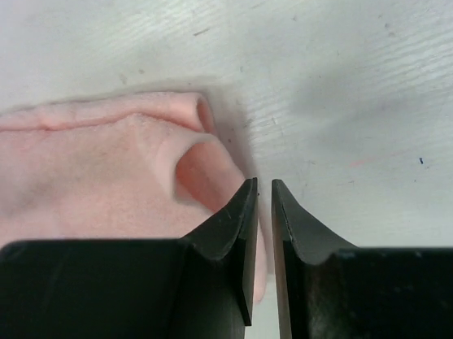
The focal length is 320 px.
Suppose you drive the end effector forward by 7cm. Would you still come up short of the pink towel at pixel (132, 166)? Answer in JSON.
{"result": false}
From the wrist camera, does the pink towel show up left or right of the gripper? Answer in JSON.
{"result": "left"}
